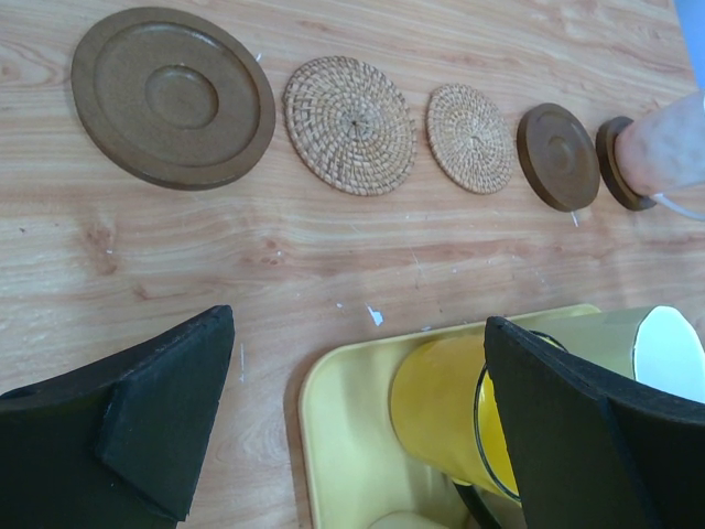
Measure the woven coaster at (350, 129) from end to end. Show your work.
Physical span ≈ 10.5 cm
Opposite edges: (327, 57), (373, 194)
Span in the image = √((373 − 327)² + (194 − 57)²) = 145 px
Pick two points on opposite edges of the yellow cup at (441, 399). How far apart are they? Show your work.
Physical span ≈ 8.3 cm
Opposite edges: (429, 343), (461, 484)
Span in the image = √((461 − 429)² + (484 − 343)²) = 145 px
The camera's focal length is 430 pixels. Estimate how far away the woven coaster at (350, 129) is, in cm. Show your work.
Depth = focal length × physical span / span in the image = 430 × 10.5 / 145 = 31.1 cm
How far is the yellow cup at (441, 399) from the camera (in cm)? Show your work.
Depth = focal length × physical span / span in the image = 430 × 8.3 / 145 = 24.6 cm
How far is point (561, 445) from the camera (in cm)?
9.1
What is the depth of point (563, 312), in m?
0.364
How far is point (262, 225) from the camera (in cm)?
26.5
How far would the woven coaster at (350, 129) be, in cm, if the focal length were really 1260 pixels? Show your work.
Depth = focal length × physical span / span in the image = 1260 × 10.5 / 145 = 91.2 cm
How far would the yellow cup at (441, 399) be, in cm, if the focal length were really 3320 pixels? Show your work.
Depth = focal length × physical span / span in the image = 3320 × 8.3 / 145 = 190.0 cm
